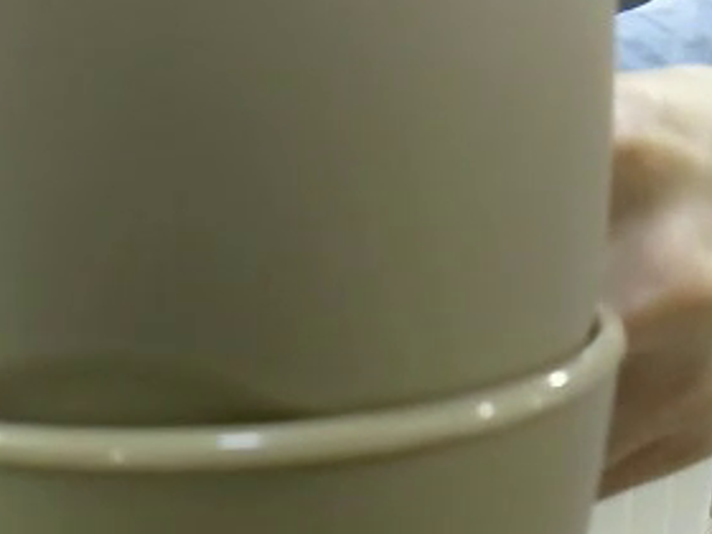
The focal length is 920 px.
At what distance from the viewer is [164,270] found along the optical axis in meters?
0.055

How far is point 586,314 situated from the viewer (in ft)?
0.238

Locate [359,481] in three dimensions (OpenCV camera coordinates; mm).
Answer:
(0, 14, 58)

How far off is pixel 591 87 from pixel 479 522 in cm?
3.4

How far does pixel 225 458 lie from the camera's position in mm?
55

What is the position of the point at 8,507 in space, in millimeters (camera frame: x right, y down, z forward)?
(-23, 16, 56)

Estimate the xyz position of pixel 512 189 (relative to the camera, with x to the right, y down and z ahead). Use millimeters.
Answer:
(11, -5, 62)

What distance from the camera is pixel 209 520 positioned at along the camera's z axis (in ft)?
0.184

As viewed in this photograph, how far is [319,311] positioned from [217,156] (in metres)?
0.012

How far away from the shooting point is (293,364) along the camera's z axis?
57mm

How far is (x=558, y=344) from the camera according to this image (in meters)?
0.068

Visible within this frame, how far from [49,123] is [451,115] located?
25mm

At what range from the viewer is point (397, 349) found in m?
0.059

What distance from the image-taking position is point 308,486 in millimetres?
57

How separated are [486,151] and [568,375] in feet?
0.064

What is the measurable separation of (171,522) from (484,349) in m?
0.024

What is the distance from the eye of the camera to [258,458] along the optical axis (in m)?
0.056
